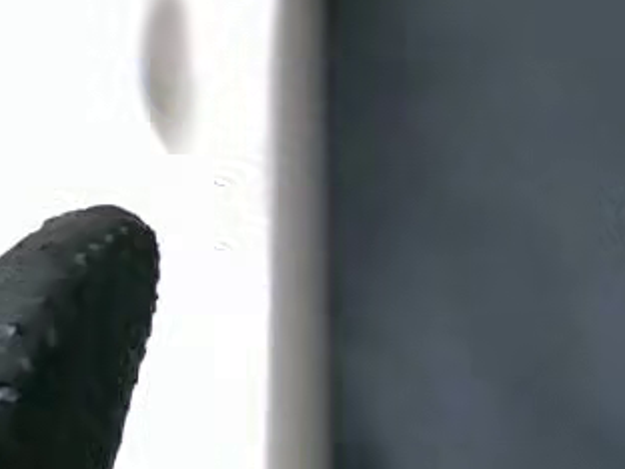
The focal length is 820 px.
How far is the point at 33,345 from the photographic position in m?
0.07

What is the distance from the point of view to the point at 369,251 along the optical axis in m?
0.20

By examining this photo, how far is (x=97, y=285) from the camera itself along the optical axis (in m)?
0.08

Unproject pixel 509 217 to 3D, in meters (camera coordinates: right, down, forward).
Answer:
(0.048, -0.004, 0.195)

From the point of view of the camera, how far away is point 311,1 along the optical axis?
233 mm

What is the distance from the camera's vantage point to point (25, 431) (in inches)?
2.70

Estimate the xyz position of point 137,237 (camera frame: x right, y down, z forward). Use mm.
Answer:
(-20, 0, 93)

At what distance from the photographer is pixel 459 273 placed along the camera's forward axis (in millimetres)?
194

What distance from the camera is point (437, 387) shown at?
0.18 meters

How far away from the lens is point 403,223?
0.20m

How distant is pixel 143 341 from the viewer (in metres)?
0.10
